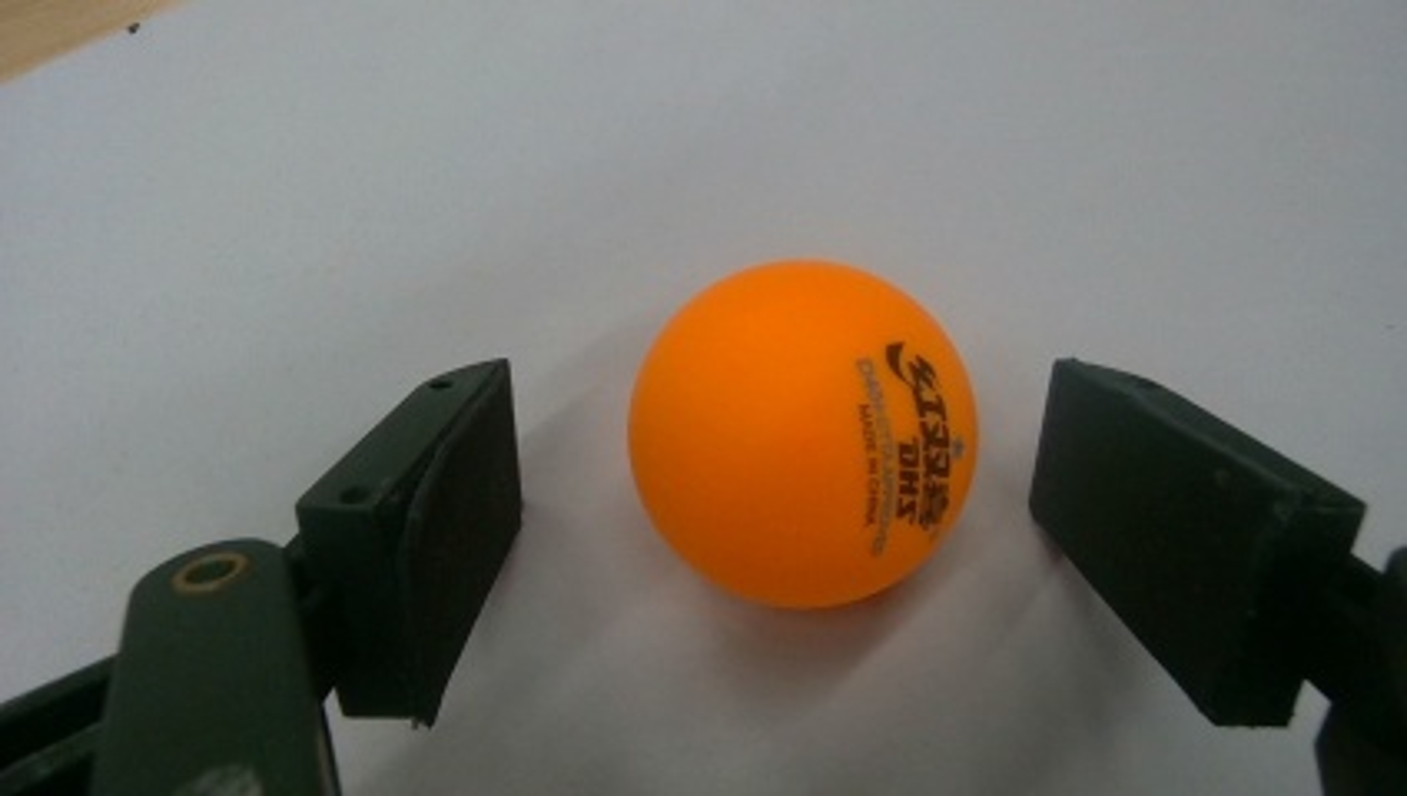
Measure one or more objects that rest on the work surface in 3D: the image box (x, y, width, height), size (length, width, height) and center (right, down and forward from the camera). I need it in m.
orange ping pong ball: [630, 259, 349, 348], [0.034, 0.033, 0.038], [0.010, 0.008, 0.086] m

